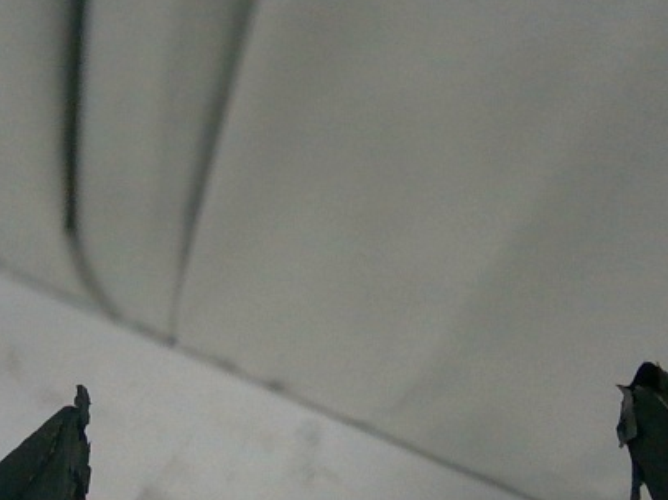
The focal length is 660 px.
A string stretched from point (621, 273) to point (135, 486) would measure 0.270 m.
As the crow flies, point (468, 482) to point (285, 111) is 0.283 m.
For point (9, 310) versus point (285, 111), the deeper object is point (9, 310).
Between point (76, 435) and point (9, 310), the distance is 0.364 m.
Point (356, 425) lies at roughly 0.421 m from the camera.
